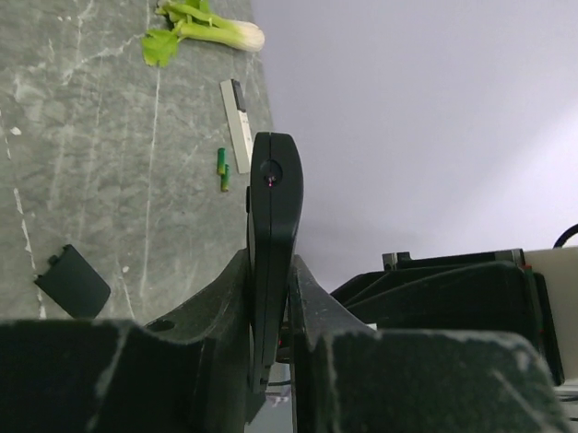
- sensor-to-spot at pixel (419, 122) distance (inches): 29.8
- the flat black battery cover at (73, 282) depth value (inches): 10.9
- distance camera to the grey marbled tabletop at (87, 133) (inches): 12.5
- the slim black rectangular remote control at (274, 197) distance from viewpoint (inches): 3.5
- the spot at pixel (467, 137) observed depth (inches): 28.9
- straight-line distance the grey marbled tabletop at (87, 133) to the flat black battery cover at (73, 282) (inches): 5.2
